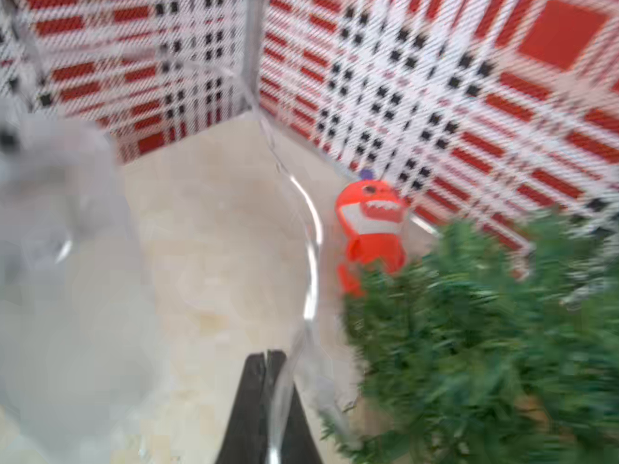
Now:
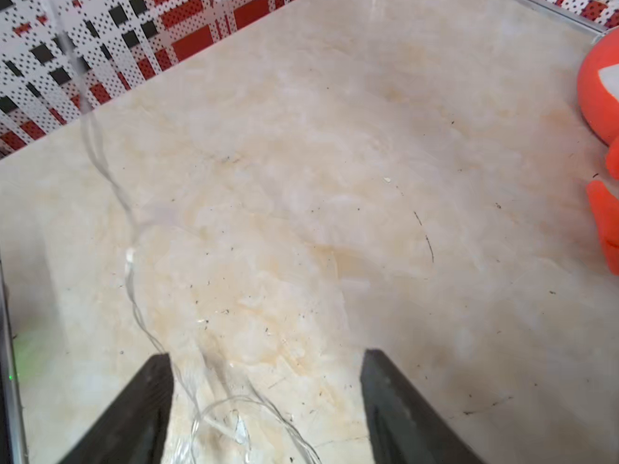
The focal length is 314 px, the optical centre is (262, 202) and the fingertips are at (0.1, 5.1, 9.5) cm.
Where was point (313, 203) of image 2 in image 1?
[194, 284]
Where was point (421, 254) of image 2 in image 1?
[261, 312]
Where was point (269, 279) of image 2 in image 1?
[163, 341]
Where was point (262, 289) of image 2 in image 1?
[157, 349]
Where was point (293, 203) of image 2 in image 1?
[181, 285]
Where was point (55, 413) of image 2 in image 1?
out of view
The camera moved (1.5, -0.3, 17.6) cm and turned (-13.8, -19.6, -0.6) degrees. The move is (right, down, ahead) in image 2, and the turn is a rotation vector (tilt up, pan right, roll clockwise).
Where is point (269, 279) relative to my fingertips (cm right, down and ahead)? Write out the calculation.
In image 1: (163, 341)
Lens distortion: small, but non-square pixels can throw off triangulation
Estimated depth: about 29.1 cm
Right of the camera: about 0.7 cm
Down from the camera: about 6.7 cm
From the fingertips = (right, down, depth) - fingertips = (0.7, 6.7, 29.1) - (0.1, 5.1, 9.5) = (0.6, 1.6, 19.6) cm
Between the fingers? no
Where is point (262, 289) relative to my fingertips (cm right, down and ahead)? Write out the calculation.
In image 1: (157, 349)
Lens distortion: small, but non-square pixels can throw off triangulation
Estimated depth: about 28.7 cm
Right of the camera: about 0.0 cm
Down from the camera: about 7.5 cm
From the fingertips = (right, down, depth) - fingertips = (0.0, 7.5, 28.7) - (0.1, 5.1, 9.5) = (-0.1, 2.4, 19.2) cm
Between the fingers? no
